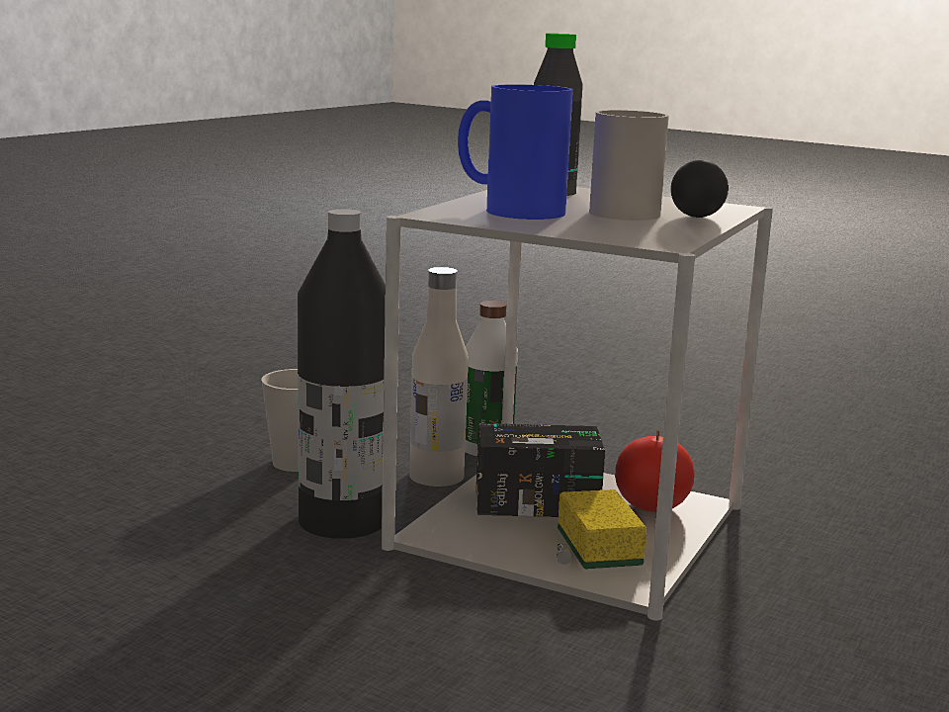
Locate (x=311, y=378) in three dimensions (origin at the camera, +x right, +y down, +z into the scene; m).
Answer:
(-0.152, 0.021, 1.131)

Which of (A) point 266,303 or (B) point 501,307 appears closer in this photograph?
(B) point 501,307

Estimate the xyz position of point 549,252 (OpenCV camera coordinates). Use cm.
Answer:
(15.4, -21.3, 249.6)

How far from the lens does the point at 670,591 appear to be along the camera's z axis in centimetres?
108.1

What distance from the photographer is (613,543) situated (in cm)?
110.6

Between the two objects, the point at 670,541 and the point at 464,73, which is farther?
the point at 464,73

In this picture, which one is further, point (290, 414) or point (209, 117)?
point (209, 117)

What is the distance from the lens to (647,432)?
148.5 cm

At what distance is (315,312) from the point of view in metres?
1.11

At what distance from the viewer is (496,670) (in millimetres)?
952

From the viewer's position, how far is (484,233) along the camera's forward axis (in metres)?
1.03

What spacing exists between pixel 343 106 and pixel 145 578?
14.715 feet

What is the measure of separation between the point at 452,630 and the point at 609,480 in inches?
14.17

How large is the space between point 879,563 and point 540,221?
46.8cm

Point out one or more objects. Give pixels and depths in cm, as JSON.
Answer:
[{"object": "mug", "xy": [628, 164], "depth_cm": 107.5}]

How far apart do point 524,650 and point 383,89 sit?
484.7 centimetres

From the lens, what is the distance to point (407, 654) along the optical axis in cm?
97.1

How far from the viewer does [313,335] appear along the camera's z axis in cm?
111.8
